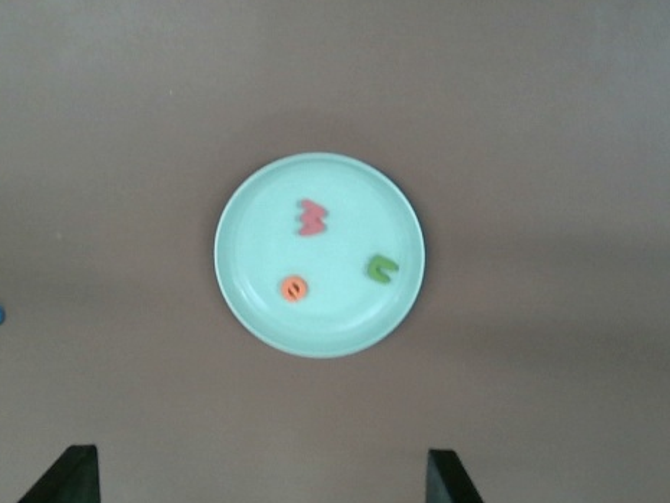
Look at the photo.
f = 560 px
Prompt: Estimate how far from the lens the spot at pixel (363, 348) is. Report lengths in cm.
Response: 57.1

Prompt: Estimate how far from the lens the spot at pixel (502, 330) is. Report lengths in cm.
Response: 56.0

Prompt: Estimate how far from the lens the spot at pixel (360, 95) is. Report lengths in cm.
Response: 50.8

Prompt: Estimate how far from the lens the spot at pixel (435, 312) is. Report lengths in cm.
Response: 55.8

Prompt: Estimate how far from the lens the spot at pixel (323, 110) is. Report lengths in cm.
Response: 51.3

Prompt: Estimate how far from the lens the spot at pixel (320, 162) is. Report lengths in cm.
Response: 51.1

